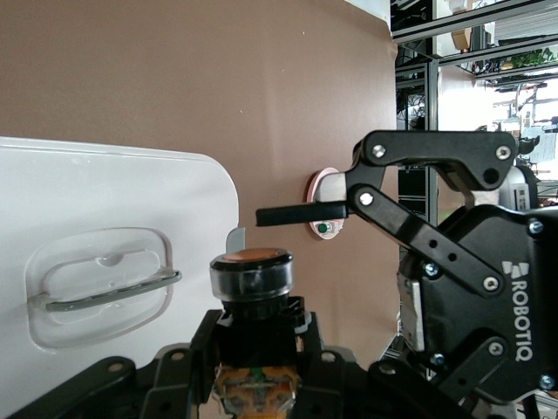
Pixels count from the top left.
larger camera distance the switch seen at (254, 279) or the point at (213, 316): the point at (213, 316)
